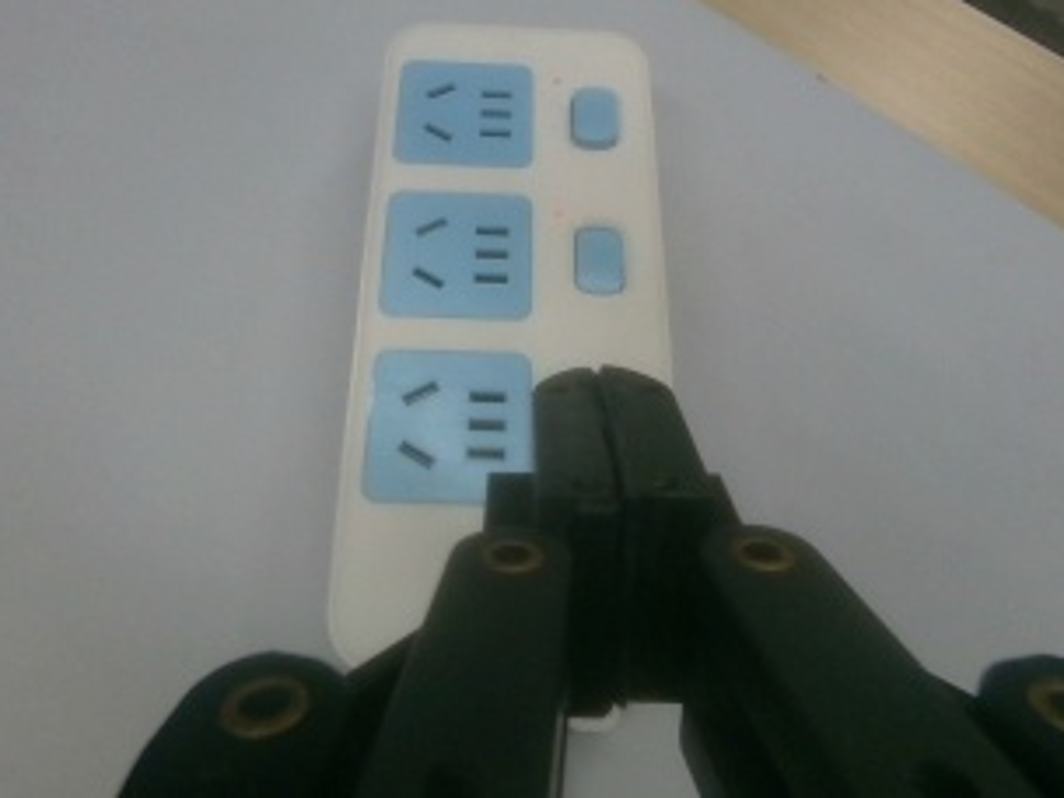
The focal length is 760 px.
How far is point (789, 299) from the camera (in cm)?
21.4
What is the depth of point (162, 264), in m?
0.206
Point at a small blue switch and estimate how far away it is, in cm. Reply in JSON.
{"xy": [593, 103], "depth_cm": 19.8}
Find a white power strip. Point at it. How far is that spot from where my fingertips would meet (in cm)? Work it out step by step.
Where the fingertips would meet: at (587, 425), depth ≈ 11.2 cm
White power strip: at (516, 285), depth ≈ 17.6 cm
Forward = object depth − fingertip depth = 17.6 − 11.2 = 6.4 cm
Right of the fingertips ≈ -1.1 cm
Down from the fingertips ≈ -2.9 cm
Total distance = √(forward² + right² + down²) = √(6.4² + (-1.1)² + (-2.9)²) = 7.1 cm
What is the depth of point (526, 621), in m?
0.063
